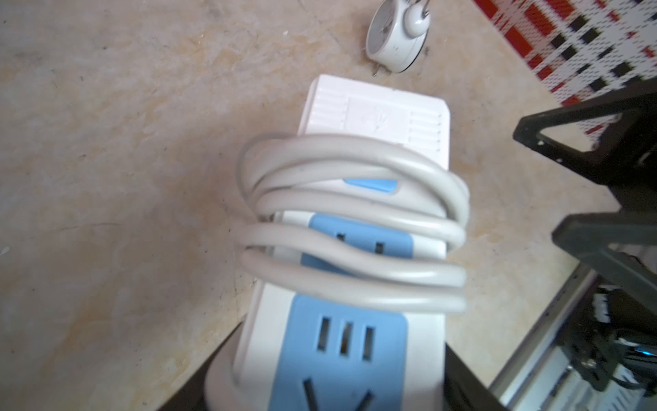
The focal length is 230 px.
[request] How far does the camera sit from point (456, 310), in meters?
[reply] 0.06 m
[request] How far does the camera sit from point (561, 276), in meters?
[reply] 0.34 m
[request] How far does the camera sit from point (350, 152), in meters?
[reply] 0.07 m
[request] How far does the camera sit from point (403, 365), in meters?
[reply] 0.06 m
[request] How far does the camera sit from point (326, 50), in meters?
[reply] 0.36 m
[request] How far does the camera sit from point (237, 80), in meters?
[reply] 0.31 m
